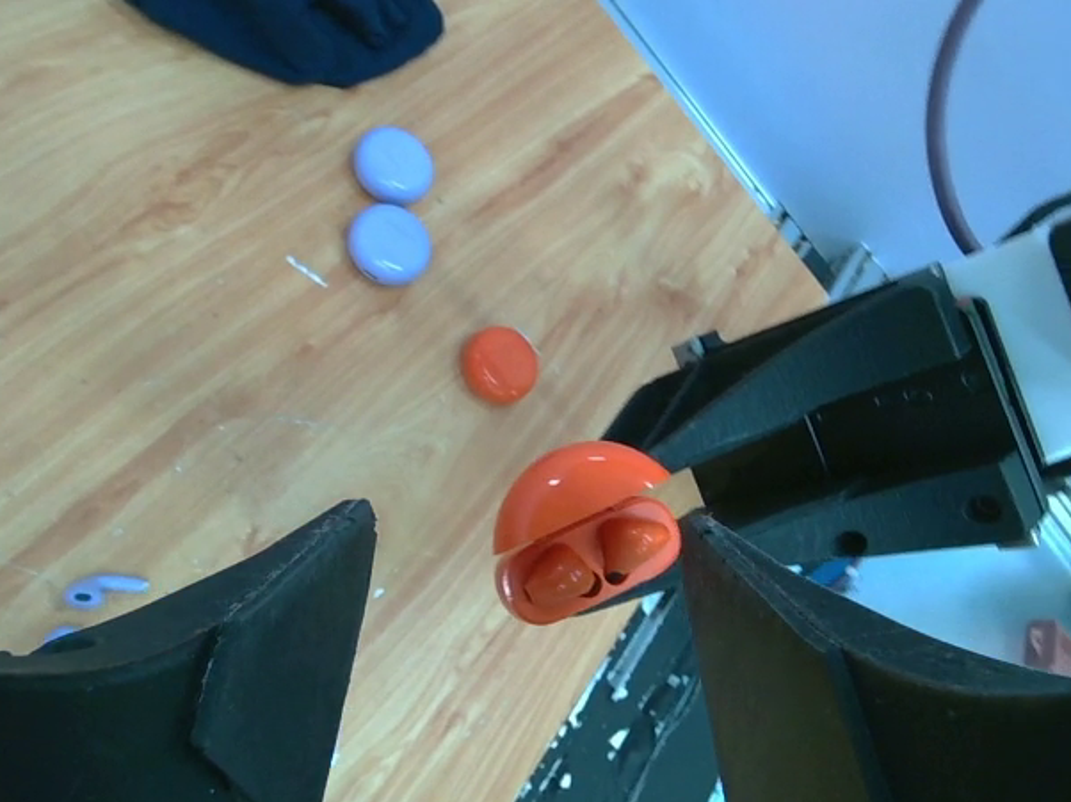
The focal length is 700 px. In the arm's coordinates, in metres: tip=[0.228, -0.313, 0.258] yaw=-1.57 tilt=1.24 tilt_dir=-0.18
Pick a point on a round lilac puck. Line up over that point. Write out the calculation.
Round lilac puck: at (390, 244)
Going straight down, the gripper lands at: (299, 599)
Error right in the image ≈ 0.021 m
Error up in the image ≈ 0.205 m
Image right, in the arm's axes = (cos(yaw), sin(yaw)) = (cos(-1.57), sin(-1.57)) = (0.001, -1.000)
Image up, in the arm's axes = (-sin(yaw), cos(yaw)) = (1.000, 0.001)
Move = error right × image right + error up × image up = 0.021 × (0.001, -1.000) + 0.205 × (1.000, 0.001) = (0.205, -0.021) m
Goal = tip + move = (0.228, -0.313) + (0.205, -0.021) = (0.433, -0.334) m
Length of the move = √(0.205² + (-0.021)²) = 0.206 m
Lined up already (within 0.02 m)? 0.206 ≥ 0.02, so no
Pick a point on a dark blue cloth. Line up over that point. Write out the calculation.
Dark blue cloth: at (333, 43)
Going straight down, the gripper lands at: (299, 599)
Error right in the image ≈ -0.030 m, ignoring height (the point only appears right of the landing spot because of the viewpoint)
Error up in the image ≈ 0.325 m
Image right, in the arm's axes = (cos(yaw), sin(yaw)) = (cos(-1.57), sin(-1.57)) = (0.001, -1.000)
Image up, in the arm's axes = (-sin(yaw), cos(yaw)) = (1.000, 0.001)
Move = error right × image right + error up × image up = -0.030 × (0.001, -1.000) + 0.325 × (1.000, 0.001) = (0.325, 0.030) m
Goal = tip + move = (0.228, -0.313) + (0.325, 0.030) = (0.553, -0.283) m
Length of the move = √(0.325² + 0.030²) = 0.326 m
Lined up already (within 0.02 m)? 0.326 ≥ 0.02, so no
